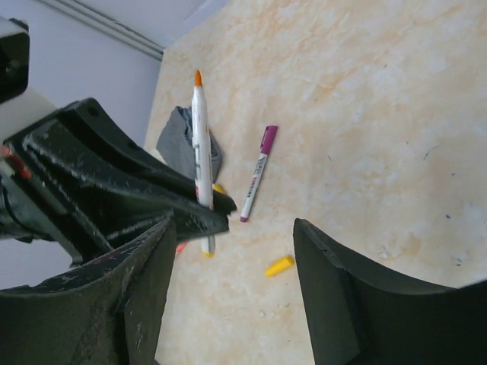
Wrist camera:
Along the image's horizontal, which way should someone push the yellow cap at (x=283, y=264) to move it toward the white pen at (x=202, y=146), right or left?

Left.

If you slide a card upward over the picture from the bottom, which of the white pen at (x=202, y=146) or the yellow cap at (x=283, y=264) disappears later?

The white pen.

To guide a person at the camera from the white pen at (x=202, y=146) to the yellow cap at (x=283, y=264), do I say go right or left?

Right.

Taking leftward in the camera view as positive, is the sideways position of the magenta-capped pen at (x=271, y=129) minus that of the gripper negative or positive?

Negative.

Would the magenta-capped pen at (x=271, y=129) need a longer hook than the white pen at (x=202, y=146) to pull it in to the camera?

Yes.

